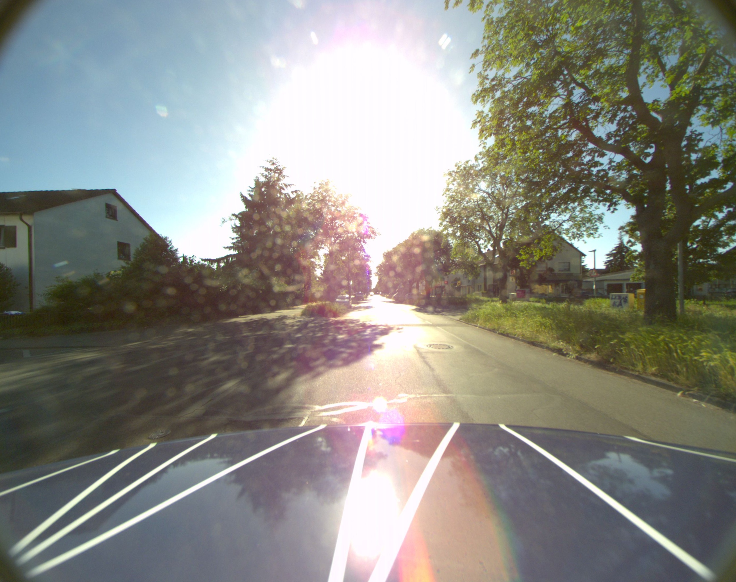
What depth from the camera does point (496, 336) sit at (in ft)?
32.1

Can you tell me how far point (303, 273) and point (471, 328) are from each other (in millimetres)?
28361

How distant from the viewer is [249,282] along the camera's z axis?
1917 cm

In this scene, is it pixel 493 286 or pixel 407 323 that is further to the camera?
pixel 493 286

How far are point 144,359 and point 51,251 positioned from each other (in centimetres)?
1493

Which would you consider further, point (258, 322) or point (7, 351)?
point (258, 322)

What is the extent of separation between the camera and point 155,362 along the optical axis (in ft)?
21.8

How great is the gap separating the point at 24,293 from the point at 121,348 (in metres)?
11.6

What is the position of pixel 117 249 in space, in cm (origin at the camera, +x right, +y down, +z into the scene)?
(-1809, -315, 1855)

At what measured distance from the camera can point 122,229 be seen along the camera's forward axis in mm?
18983

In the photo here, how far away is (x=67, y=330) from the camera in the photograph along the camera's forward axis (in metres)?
10.5

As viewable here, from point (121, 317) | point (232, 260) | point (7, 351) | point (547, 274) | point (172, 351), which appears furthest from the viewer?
point (547, 274)

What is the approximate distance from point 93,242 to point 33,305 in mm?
4960

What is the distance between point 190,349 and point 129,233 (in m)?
18.0

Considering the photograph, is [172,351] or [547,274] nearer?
[172,351]

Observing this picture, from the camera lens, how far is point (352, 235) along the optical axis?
26252mm

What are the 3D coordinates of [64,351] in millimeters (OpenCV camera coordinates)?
(-10078, 1890, 8549)

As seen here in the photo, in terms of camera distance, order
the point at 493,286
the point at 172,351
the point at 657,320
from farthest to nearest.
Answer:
the point at 493,286, the point at 172,351, the point at 657,320

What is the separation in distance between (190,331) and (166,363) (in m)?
6.19

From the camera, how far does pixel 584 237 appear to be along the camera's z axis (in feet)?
45.8

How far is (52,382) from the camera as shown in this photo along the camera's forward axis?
5.16 m

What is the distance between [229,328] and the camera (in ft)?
41.8

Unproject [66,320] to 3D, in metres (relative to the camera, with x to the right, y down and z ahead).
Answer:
(-13.17, 1.13, 11.22)
